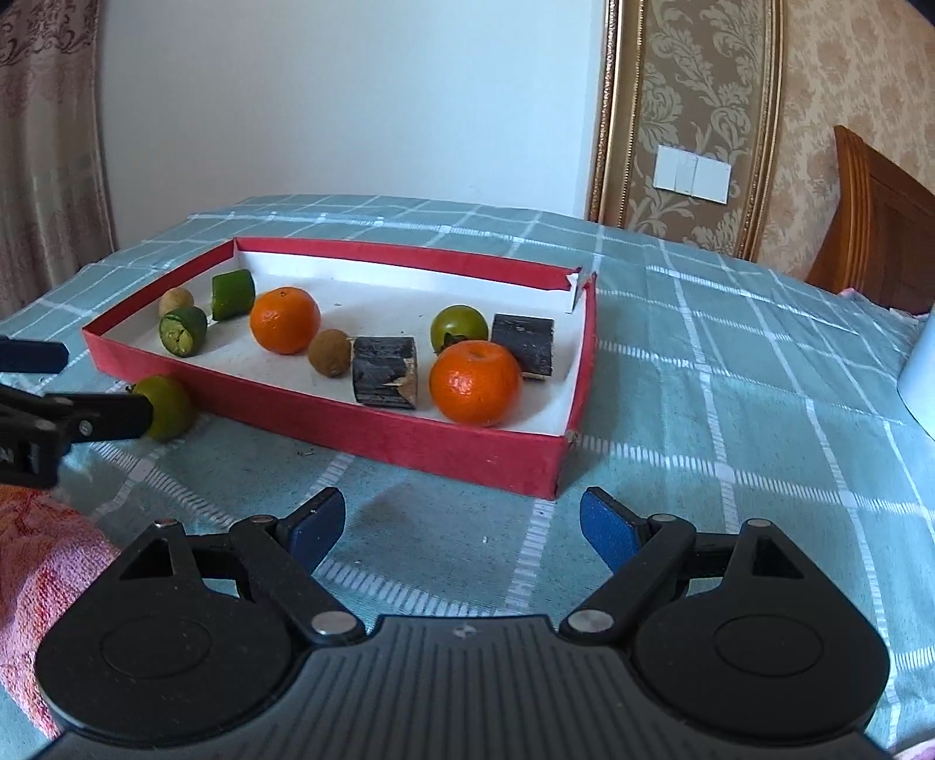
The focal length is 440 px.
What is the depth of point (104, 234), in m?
0.829
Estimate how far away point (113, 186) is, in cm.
78.6
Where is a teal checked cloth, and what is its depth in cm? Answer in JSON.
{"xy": [731, 410], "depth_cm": 23.2}
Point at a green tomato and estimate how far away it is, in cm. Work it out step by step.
Pixel: (459, 328)
Opposite edges: (430, 334), (485, 318)
Apparent size = sqrt((485 - 430)^2 + (334 - 318)^2) = 57 px
True size ≈ 3.2 cm
Distance from the camera = focal length * true size / apparent size = 440 * 3.2 / 57 = 24.7 cm
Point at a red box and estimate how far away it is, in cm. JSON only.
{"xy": [409, 439], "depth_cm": 16.9}
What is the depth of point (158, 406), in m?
0.172
